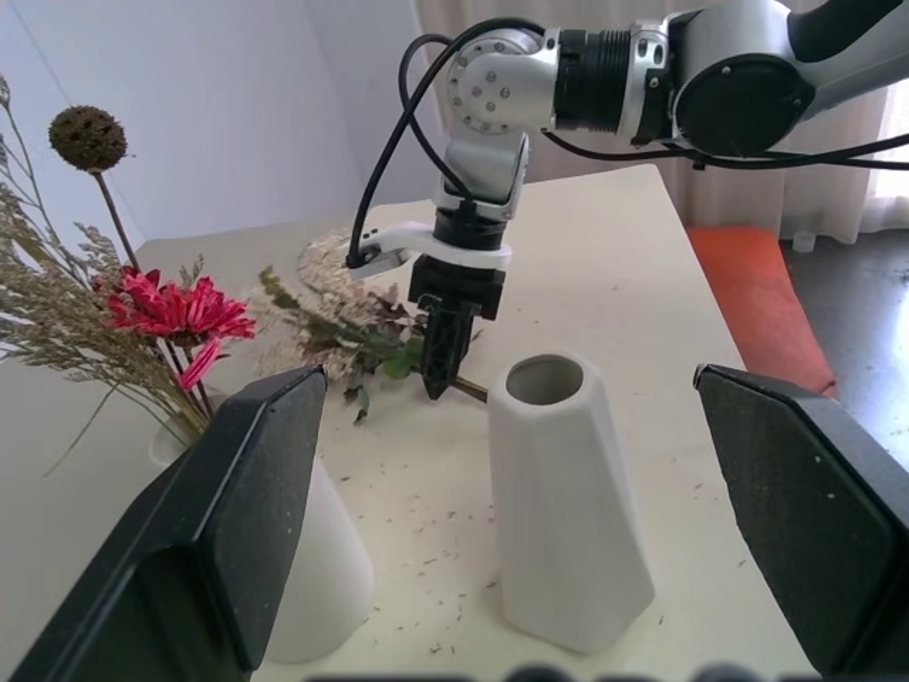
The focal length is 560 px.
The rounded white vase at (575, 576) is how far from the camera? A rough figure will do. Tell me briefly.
Around 235 millimeters.
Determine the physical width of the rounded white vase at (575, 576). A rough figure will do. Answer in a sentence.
I'd say 56 millimeters.
